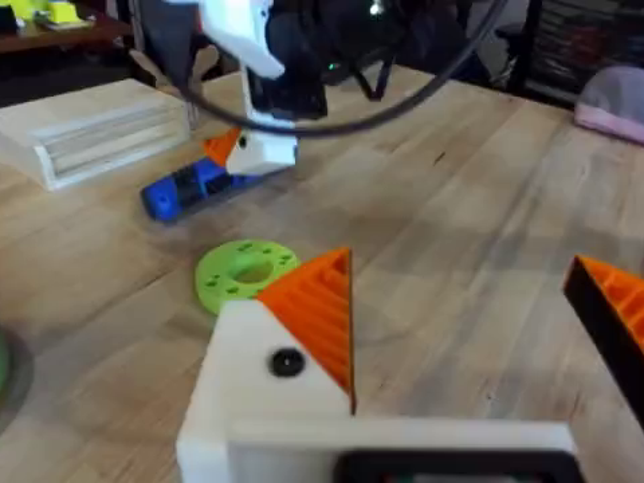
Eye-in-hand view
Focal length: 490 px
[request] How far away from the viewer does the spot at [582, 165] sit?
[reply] About 66.7 centimetres.
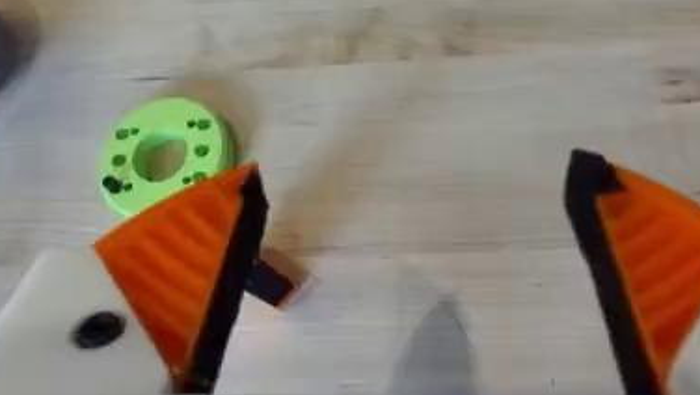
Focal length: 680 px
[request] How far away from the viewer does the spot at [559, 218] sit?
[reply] About 40.9 centimetres.
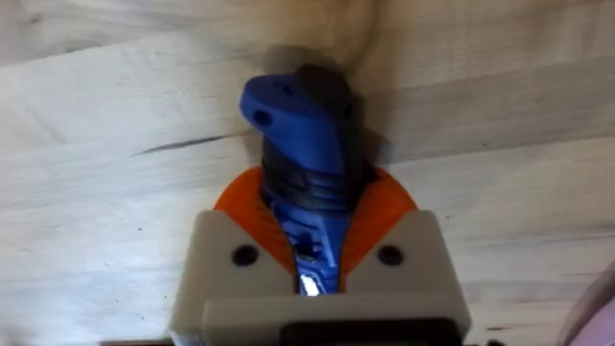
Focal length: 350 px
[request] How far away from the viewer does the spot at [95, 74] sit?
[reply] About 15.3 centimetres.
